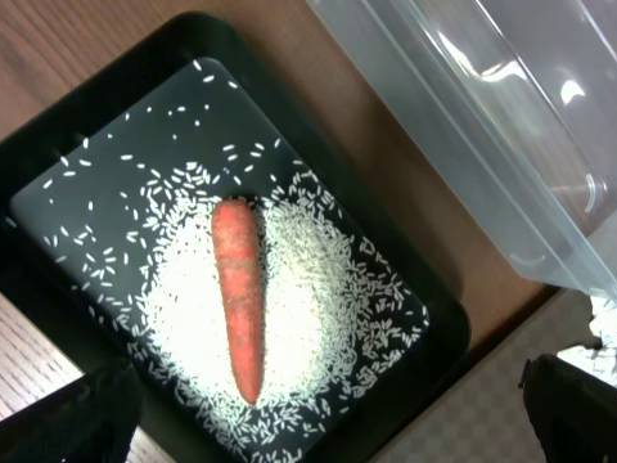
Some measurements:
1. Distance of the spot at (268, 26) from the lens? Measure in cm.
28.9
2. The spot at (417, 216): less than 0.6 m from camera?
yes
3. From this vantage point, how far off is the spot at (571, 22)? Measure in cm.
26.7
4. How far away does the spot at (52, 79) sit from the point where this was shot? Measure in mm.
264
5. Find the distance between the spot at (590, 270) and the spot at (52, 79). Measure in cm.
34.3
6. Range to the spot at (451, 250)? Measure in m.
0.311
